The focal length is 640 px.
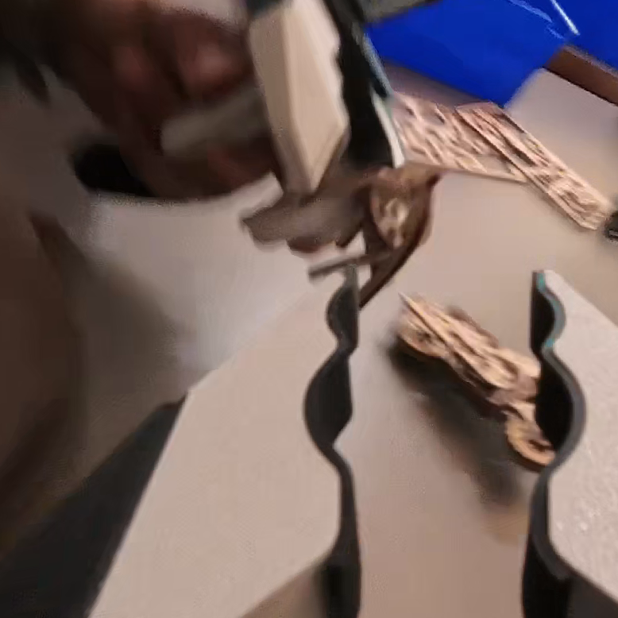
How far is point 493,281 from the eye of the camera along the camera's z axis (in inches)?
17.33

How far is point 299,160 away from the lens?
161mm

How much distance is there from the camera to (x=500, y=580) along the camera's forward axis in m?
0.28

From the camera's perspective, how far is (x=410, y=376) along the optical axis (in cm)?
34.8

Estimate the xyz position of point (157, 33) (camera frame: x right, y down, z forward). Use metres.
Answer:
(-0.049, -0.096, 0.246)

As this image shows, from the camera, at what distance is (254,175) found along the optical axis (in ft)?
0.86

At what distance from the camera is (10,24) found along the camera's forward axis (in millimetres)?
290

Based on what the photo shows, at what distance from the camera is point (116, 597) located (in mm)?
72

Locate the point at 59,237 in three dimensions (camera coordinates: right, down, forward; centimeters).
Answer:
(-10.7, -3.1, 32.3)

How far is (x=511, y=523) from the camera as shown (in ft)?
1.00

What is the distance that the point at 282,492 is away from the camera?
81 mm

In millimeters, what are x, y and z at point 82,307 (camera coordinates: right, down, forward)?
(-92, 1, 304)

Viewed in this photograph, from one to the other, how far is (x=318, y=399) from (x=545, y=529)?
40 mm

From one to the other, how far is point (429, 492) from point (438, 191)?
268 millimetres
